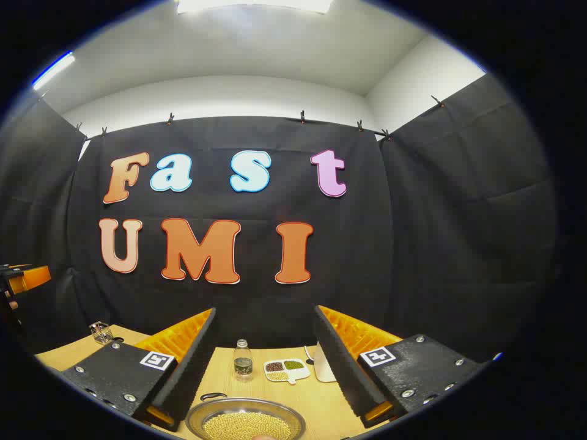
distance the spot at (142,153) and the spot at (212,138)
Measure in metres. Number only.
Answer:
0.399
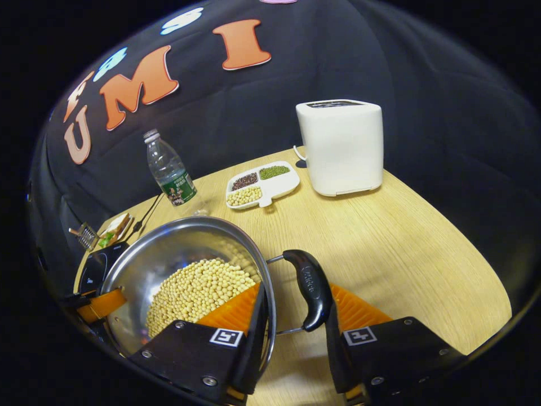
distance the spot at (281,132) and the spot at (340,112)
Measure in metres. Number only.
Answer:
0.433
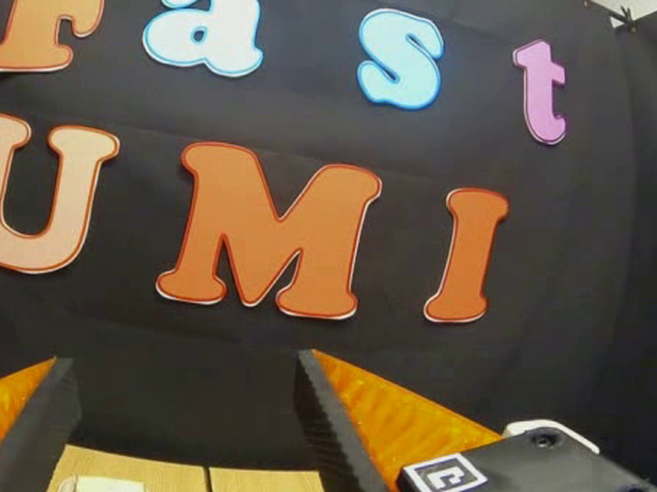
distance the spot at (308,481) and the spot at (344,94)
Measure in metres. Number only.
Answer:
0.830
